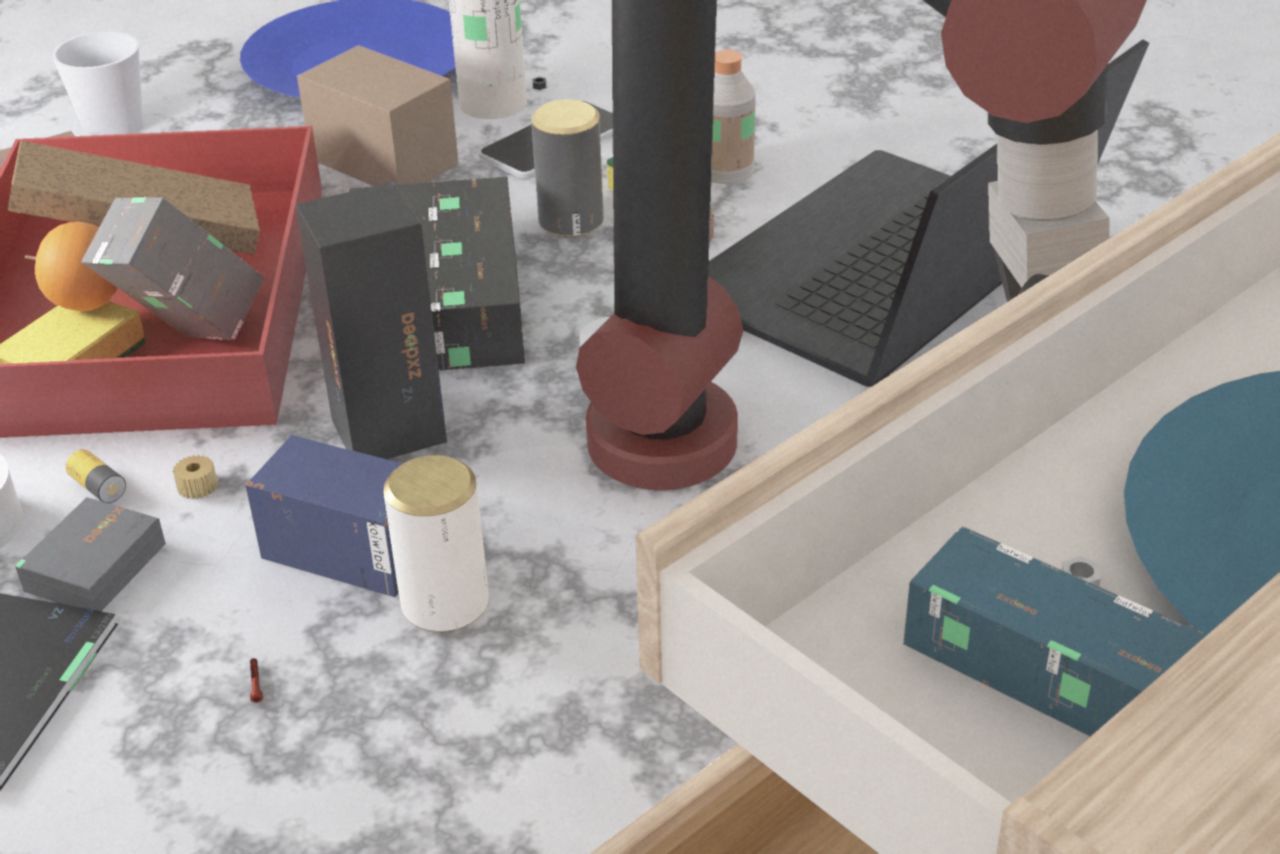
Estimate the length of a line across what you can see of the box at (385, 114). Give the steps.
Physical size ≈ 16.1 cm
Edges: (305, 122), (452, 108)
Size in pixels = sqrt((452 - 305)^2 + (122 - 108)^2) = 148 px
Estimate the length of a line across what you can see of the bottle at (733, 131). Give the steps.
Physical size ≈ 13.8 cm
Edges: (732, 183), (736, 51)
Size in pixels = sqrt((736 - 732)^2 + (183 - 51)^2) = 132 px
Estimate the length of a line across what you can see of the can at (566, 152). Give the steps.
Physical size ≈ 13.3 cm
Edges: (564, 100), (570, 237)
Size in pixels = sqrt((570 - 564)^2 + (237 - 100)^2) = 137 px
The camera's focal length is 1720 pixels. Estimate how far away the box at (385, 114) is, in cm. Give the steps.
Distance = focal length * physical size / size in pixels = 1720 * 16.1 / 148 = 187.1 cm
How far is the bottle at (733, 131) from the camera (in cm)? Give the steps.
Distance = focal length * physical size / size in pixels = 1720 * 13.8 / 132 = 179.8 cm
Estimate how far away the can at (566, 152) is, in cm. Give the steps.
Distance = focal length * physical size / size in pixels = 1720 * 13.3 / 137 = 167.0 cm
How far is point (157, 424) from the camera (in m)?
1.47
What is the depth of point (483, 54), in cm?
185.9
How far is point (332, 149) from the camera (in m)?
1.81
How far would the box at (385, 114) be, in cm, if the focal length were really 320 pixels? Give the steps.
Distance = focal length * physical size / size in pixels = 320 * 16.1 / 148 = 34.8 cm
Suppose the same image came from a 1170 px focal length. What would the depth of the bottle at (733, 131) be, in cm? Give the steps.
Distance = focal length * physical size / size in pixels = 1170 * 13.8 / 132 = 122.3 cm
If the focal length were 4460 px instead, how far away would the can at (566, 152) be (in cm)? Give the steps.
Distance = focal length * physical size / size in pixels = 4460 * 13.3 / 137 = 433.0 cm
